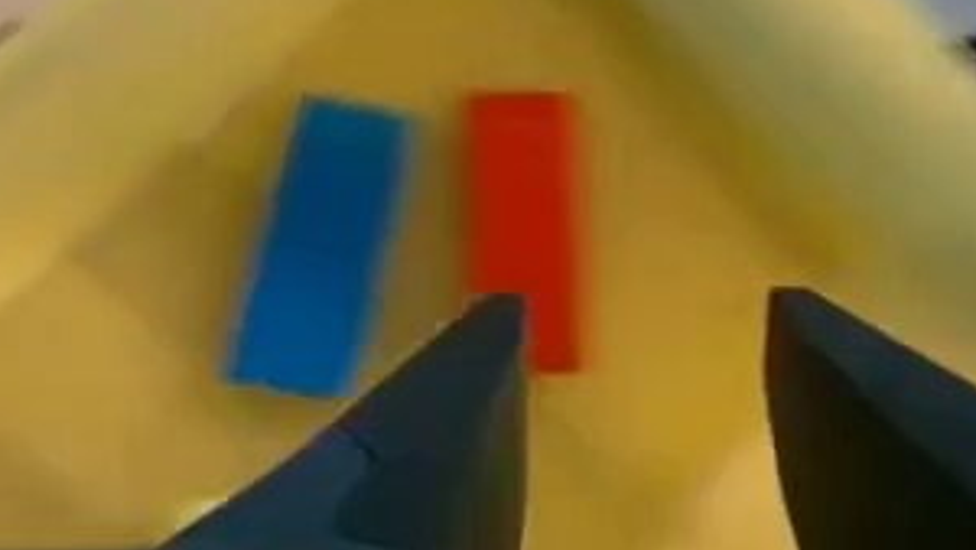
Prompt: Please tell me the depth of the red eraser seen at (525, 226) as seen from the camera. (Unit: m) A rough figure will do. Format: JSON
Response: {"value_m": 0.18}

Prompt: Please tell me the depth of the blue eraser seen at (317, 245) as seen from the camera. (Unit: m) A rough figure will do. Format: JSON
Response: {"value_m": 0.17}

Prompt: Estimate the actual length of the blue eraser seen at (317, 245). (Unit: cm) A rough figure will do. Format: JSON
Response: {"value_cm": 5}

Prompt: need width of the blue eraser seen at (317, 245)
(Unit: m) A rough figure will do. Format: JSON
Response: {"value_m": 0.02}

